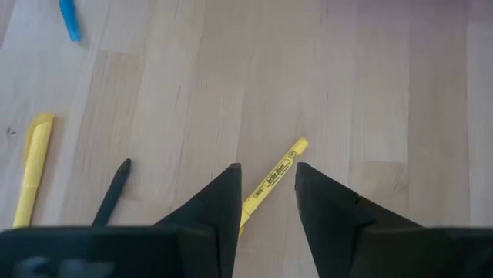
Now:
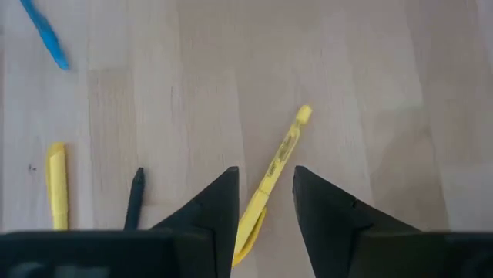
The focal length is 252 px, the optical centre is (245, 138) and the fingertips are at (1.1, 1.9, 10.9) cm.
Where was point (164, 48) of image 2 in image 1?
[182, 48]
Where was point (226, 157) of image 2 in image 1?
[217, 168]
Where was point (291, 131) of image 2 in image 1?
[284, 160]
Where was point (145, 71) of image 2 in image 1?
[157, 65]
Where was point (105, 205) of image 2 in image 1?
[82, 188]
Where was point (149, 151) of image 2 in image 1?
[141, 143]
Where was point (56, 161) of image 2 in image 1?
[41, 131]
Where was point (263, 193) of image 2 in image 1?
[245, 211]
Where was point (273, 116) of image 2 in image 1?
[270, 141]
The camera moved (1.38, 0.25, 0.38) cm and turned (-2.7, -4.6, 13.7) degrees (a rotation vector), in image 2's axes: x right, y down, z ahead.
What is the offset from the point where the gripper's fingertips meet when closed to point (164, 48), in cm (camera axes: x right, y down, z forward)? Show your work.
In image 1: (182, 48)
Lens distortion: small
Corrected for the turn = (182, 48) rotated by (2.7, 4.6, -13.7) degrees = (181, 52)
Shift in x = 181 - 164 = 17 px
Pixels from centre = 181 - 245 = -64 px
Depth = (focal length × move right - pixels from centre × move ahead) / shift = (252 × 1.38 - (-64) × 0.38) / 17 = (347.76 - (-24.32)) / 17 = 372.08 / 17 = 21.9 cm
Right of the camera = (x - centre x) × depth / focal length = (164 - 245) × 21.9 / 252 = -7.0 cm
Down from the camera = (y - centre y) × depth / focal length = (48 - 138) × 21.9 / 252 = -7.8 cm
Offset = (right, down, depth) - fingertips = (-7.0, -7.8, 21.9) - (1.1, 1.9, 10.9) = (-8.1, -9.7, 11.0) cm
Between the fingers? no
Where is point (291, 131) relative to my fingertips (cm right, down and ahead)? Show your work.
In image 1: (284, 160)
Lens distortion: small
Corrected for the turn = (284, 160) rotated by (2.7, 4.6, -13.7) degrees = (307, 136)
Shift in x = 307 - 291 = 16 px
Pixels from centre = 307 - 245 = 62 px
Depth = (focal length × move right - pixels from centre × move ahead) / shift = (252 × 1.38 - 62 × 0.38) / 16 = (347.76 - 23.56) / 16 = 324.2 / 16 = 20.3 cm
Right of the camera = (x - centre x) × depth / focal length = (291 - 245) × 20.3 / 252 = 3.7 cm
Down from the camera = (y - centre y) × depth / focal length = (131 - 138) × 20.3 / 252 = -0.6 cm
Offset = (right, down, depth) - fingertips = (3.7, -0.6, 20.3) - (1.1, 1.9, 10.9) = (2.6, -2.5, 9.4) cm
Between the fingers? no
